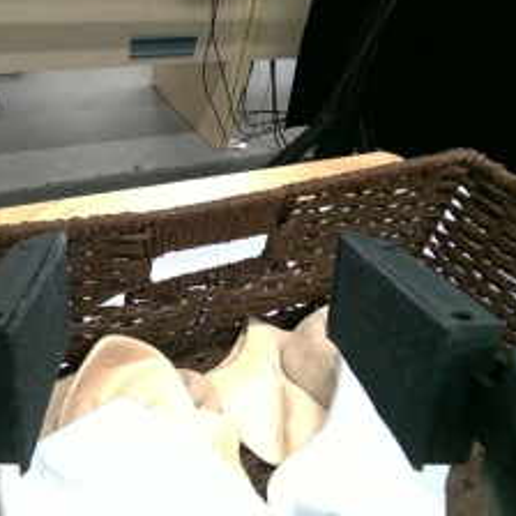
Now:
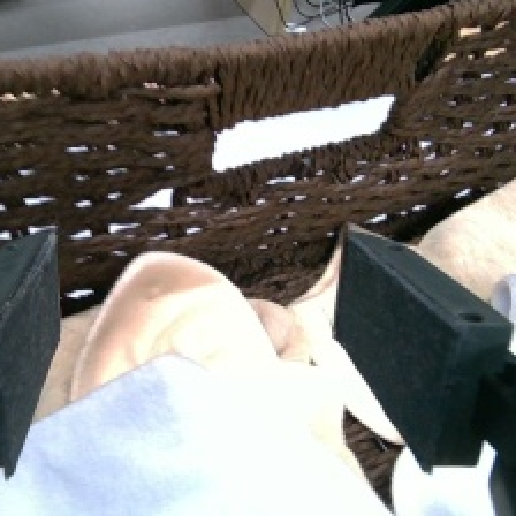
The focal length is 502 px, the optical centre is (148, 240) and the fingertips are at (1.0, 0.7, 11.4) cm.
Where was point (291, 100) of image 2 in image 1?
[198, 239]
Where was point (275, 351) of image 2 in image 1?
[194, 404]
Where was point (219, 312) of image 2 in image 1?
[156, 376]
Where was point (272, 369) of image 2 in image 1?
[192, 415]
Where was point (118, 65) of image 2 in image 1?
[94, 224]
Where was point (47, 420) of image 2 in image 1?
[45, 439]
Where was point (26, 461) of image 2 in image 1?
[32, 465]
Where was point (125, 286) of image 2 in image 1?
[93, 357]
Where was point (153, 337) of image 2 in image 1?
[111, 393]
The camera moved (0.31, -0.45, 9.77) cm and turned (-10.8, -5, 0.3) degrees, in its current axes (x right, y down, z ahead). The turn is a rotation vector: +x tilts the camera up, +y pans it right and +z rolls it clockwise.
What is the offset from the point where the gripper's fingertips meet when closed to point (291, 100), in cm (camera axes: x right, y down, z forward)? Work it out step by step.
Same point in image 1: (198, 239)
Lens distortion: small
With the camera's turn undone = (198, 239) rotated by (10.8, 5, -0.3) degrees = (244, 142)
Shift in x = 244 − 291 = -47 px
Pixels from centre = 244 − 148 = 96 px
Depth = (focal length × move right − pixels from centre × move ahead) ÷ shift = (502 × 0.31 − 96 × 9.77) ÷ (-47) = (155.62 − 937.92) ÷ (-47) = -782.3 ÷ (-47) = 16.6 cm
Right of the camera = (x − centre x) × depth ÷ focal length = (291 − 148) × 16.6 ÷ 502 = 4.7 cm
Down from the camera = (y − centre y) × depth ÷ focal length = (100 − 240) × 16.6 ÷ 502 = -4.6 cm
Offset = (right, down, depth) − fingertips = (4.7, -4.6, 16.6) − (1.0, 0.7, 11.4) = (3.7, -5.3, 5.2) cm
Between the fingers? no
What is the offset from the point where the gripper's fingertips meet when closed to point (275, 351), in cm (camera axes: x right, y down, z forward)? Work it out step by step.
Same point in image 1: (194, 404)
Lens distortion: small
With the camera's turn undone = (194, 404) rotated by (10.8, 5, -0.3) degrees = (236, 305)
Shift in y = 305 − 351 = -46 px
Pixels from centre = 305 − 240 = 65 px
Depth = (focal length × move down − pixels from centre × move ahead) ÷ shift = (502 × (-0.45) − 65 × 9.77) ÷ (-46) = (-225.9 − 635.05) ÷ (-46) = -860.95 ÷ (-46) = 18.7 cm
Right of the camera = (x − centre x) × depth ÷ focal length = (275 − 148) × 18.7 ÷ 502 = 4.7 cm
Down from the camera = (y − centre y) × depth ÷ focal length = (351 − 240) × 18.7 ÷ 502 = 4.1 cm
Offset = (right, down, depth) − fingertips = (4.7, 4.1, 18.7) − (1.0, 0.7, 11.4) = (3.7, 3.4, 7.3) cm
Between the fingers? no
